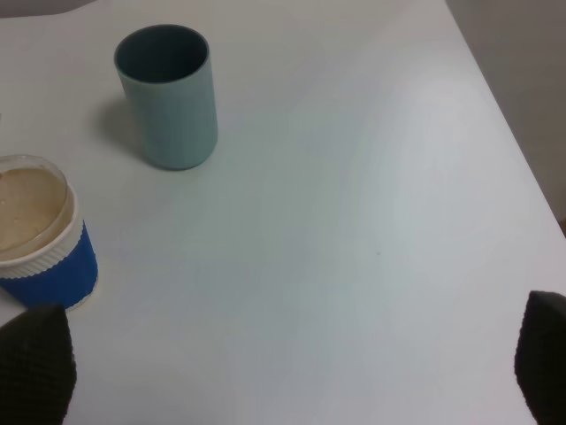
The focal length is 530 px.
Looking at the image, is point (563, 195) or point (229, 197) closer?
point (229, 197)

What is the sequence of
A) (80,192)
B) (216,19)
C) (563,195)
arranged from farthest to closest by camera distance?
(563,195), (216,19), (80,192)

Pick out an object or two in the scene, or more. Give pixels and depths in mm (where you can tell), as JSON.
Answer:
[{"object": "teal blue-green plastic cup", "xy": [169, 96], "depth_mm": 378}, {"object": "milky brown beverage", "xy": [27, 208], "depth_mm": 327}, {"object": "wide dark blue band", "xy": [50, 272]}]

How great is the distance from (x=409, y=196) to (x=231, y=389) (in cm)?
21.0

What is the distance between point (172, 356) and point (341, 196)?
0.184 m

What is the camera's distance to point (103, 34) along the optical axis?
1.874 feet

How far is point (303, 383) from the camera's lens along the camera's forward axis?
0.339 metres

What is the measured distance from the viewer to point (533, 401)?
11.6 centimetres

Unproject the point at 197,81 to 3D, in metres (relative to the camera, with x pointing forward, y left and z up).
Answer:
(0.385, 0.060, 0.096)

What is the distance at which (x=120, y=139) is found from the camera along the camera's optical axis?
47.5 cm

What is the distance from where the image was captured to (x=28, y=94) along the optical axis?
51.2 cm

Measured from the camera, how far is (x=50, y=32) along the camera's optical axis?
57.4cm

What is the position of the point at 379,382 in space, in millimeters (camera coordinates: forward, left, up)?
(340, -63, -106)

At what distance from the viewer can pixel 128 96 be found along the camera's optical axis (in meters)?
0.395

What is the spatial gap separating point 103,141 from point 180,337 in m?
0.207

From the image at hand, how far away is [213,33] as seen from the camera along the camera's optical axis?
1.889ft

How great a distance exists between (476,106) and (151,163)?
30.4cm
